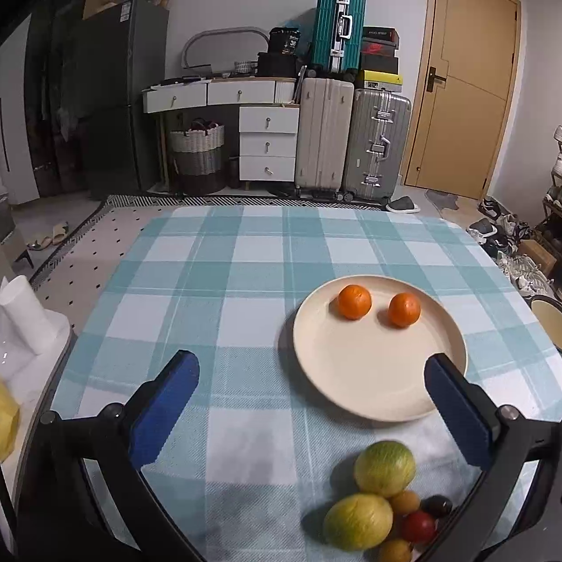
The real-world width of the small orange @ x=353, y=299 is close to 1.7 inches.
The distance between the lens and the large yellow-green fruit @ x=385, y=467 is 6.4 inches.
